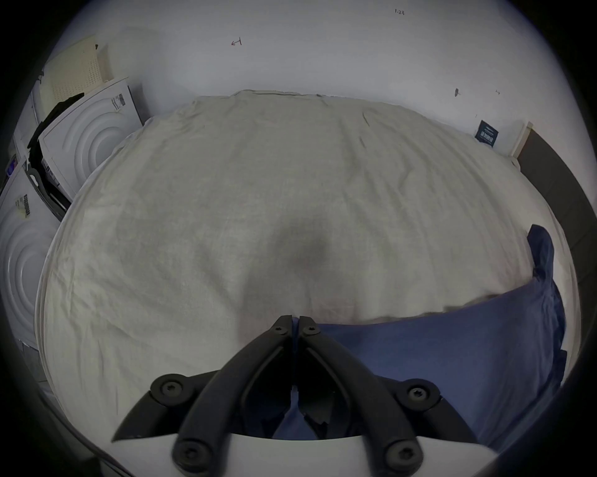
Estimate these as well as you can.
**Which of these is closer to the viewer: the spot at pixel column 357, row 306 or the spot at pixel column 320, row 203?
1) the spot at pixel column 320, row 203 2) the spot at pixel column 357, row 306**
2)

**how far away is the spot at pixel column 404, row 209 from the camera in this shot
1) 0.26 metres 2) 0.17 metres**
2)

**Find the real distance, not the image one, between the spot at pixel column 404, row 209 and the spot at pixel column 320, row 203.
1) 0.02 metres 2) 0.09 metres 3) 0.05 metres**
2)

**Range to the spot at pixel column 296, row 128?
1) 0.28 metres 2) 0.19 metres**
1)

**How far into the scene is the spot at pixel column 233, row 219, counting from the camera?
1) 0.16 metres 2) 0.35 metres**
1)

